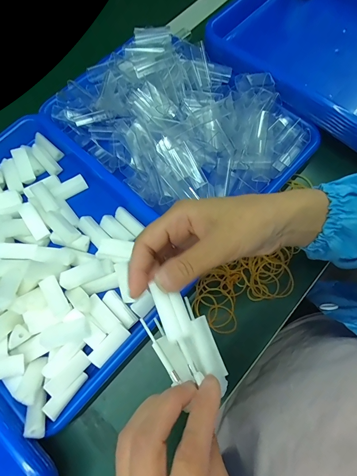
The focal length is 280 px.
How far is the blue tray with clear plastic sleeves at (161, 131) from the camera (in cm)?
37.5
